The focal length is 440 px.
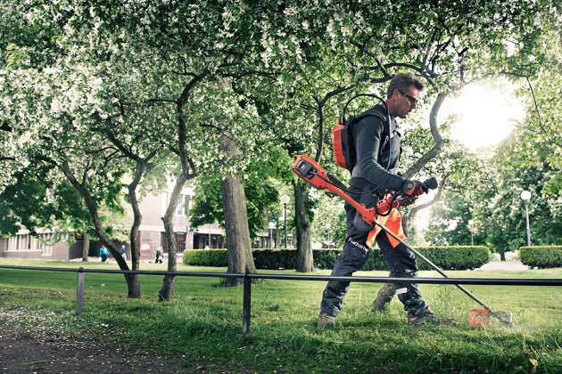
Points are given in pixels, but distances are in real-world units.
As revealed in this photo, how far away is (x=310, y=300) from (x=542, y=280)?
2.55m

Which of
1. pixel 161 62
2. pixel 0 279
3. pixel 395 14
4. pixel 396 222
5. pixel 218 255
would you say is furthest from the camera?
pixel 218 255

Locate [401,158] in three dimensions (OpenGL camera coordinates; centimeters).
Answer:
(356, 83, -1284)

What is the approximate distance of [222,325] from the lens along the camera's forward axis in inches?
195

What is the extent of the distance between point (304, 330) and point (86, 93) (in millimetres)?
5393

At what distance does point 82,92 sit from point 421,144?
7.82m

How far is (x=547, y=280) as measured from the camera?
266 centimetres

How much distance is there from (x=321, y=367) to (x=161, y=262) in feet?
141

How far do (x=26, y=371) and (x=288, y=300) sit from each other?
269 cm

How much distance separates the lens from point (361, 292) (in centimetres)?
432

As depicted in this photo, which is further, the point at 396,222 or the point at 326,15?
the point at 326,15

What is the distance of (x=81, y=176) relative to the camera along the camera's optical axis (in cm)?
1271

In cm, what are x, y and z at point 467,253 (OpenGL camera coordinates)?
(996, -354, -2323)

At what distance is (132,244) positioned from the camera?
9.41 m

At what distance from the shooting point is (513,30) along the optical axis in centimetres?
647

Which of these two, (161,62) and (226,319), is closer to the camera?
(226,319)

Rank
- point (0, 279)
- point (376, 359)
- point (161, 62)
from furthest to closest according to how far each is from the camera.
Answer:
1. point (0, 279)
2. point (161, 62)
3. point (376, 359)

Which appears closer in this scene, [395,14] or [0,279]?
[395,14]

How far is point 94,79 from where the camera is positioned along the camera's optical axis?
7270mm

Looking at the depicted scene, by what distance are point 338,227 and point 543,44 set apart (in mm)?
45072

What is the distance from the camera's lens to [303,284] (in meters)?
4.45

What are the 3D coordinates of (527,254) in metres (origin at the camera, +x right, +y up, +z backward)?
(12.52, -3.42, -22.12)

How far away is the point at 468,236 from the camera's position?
186 feet
